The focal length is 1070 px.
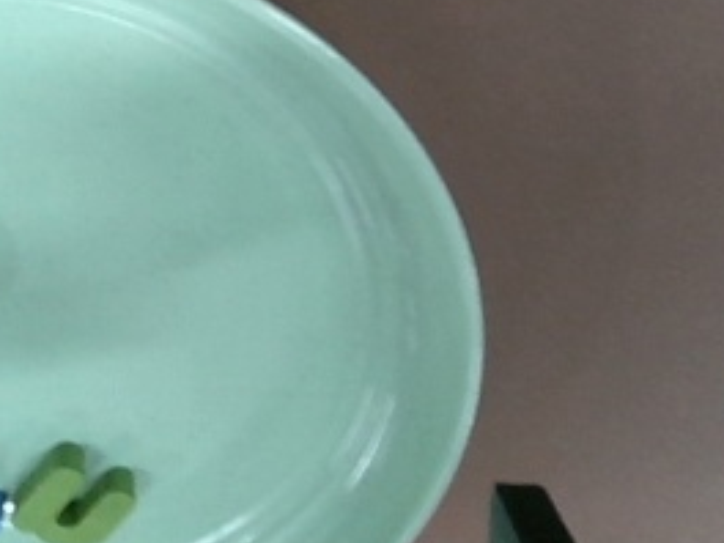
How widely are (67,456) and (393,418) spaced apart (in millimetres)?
77

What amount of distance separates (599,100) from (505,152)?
0.023 meters

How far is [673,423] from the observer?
288mm

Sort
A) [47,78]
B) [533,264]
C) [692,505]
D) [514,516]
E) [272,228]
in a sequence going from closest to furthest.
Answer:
[514,516] → [47,78] → [272,228] → [533,264] → [692,505]

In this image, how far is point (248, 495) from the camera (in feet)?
0.876

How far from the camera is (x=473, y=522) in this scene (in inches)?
11.65

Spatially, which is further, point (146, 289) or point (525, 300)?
point (525, 300)

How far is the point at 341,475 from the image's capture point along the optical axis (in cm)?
26.0

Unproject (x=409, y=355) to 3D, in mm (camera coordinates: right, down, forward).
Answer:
(10, 18, 240)

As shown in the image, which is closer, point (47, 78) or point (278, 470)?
point (47, 78)

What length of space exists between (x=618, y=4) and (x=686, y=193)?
0.168 feet

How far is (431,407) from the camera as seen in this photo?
9.46 inches

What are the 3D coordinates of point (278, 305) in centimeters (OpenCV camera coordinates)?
(-1.9, 0.7, 24.1)

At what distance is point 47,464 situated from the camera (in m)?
0.250

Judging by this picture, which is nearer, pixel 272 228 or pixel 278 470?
pixel 272 228

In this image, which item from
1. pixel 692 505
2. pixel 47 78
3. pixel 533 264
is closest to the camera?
pixel 47 78

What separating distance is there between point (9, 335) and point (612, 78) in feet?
0.471

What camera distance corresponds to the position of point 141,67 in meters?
0.204

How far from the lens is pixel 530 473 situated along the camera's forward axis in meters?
0.289

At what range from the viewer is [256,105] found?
211 mm

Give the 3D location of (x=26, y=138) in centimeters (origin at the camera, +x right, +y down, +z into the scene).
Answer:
(-6.8, -2.7, 20.9)

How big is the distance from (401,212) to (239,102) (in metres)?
0.039

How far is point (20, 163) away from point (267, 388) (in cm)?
8.0
